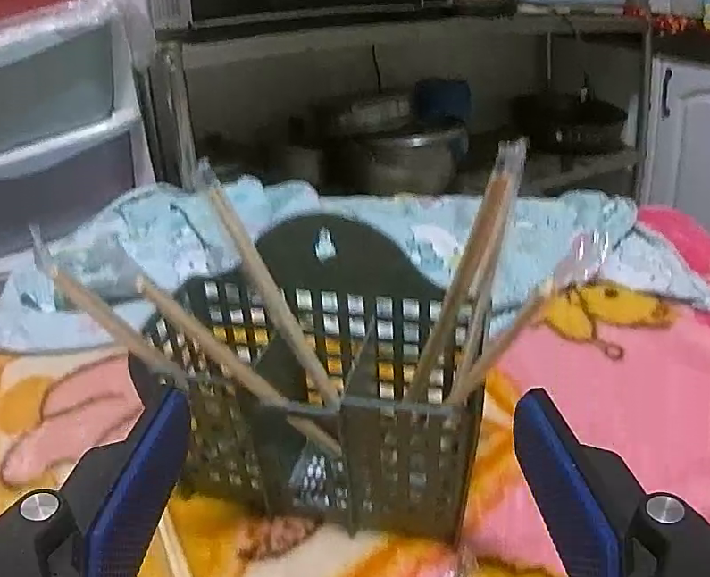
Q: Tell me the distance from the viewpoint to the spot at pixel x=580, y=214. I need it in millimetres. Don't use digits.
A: Five hundred ninety-six millimetres
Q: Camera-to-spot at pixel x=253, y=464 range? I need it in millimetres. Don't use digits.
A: Two hundred eighty-six millimetres
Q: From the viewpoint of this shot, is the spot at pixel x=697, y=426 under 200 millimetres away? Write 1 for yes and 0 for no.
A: 0
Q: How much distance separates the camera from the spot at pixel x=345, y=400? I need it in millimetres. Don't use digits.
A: Two hundred thirty-nine millimetres
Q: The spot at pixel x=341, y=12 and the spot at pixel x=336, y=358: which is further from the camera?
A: The spot at pixel x=341, y=12
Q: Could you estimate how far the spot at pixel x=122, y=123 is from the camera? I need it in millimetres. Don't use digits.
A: Seven hundred twenty-three millimetres
